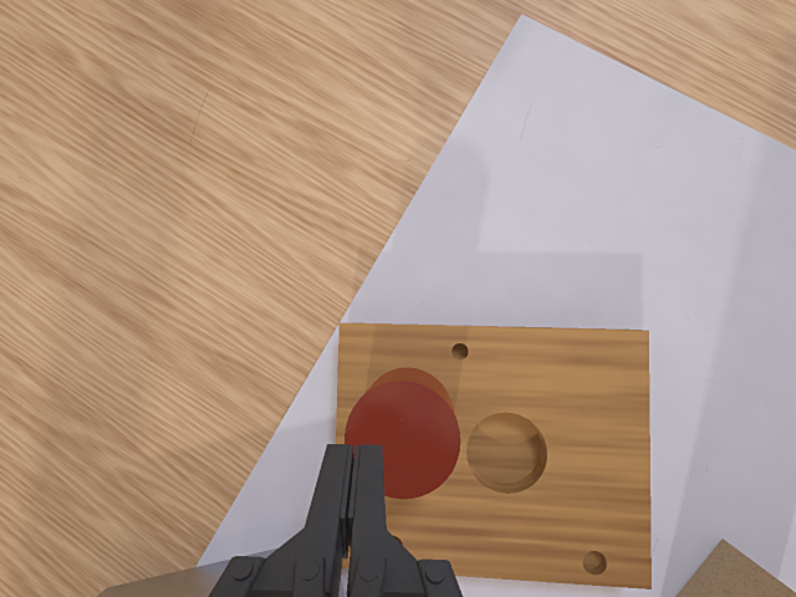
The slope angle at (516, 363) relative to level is 0 degrees.
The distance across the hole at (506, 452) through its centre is 1.5in.
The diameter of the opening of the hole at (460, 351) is 0.3in.
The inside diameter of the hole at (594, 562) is 0.4in.
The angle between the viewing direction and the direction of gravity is 5 degrees.
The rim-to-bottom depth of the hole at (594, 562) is 0.2in.
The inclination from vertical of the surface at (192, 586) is 0 degrees.
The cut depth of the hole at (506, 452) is 0.4in.
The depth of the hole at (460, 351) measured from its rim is 0.3in.
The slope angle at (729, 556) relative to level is 90 degrees.
